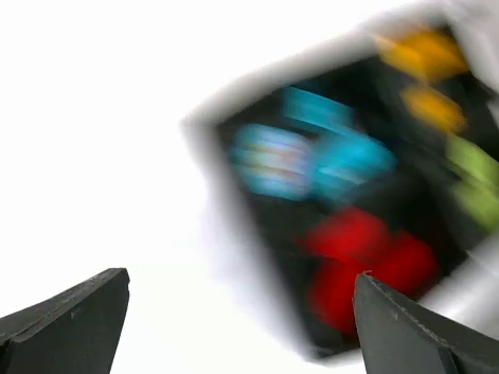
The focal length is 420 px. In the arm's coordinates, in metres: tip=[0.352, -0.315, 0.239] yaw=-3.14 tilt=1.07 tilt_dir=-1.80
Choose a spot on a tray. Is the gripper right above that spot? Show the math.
Tray: at (292, 307)
Where the gripper would land: (146, 288)
Offset right in the picture ~ 0.134 m
Offset up in the picture ~ -0.016 m
Picture right, in the arm's axes = (cos(yaw), sin(yaw)) = (cos(-3.14), sin(-3.14)) = (-1.000, -0.002)
Picture up, in the arm's axes = (-sin(yaw), cos(yaw)) = (0.002, -1.000)
Move = offset right * picture right + offset up * picture up = 0.134 * (-1.000, -0.002) + (-0.016) * (0.002, -1.000) = (-0.134, 0.016) m
Target = tip + move = (0.352, -0.315) + (-0.134, 0.016) = (0.218, -0.299) m
Distance to move = sqrt((-0.134)**2 + 0.016**2) = 0.135 m
Lined up (within 0.02 m)? 0.135 >= 0.02, so no
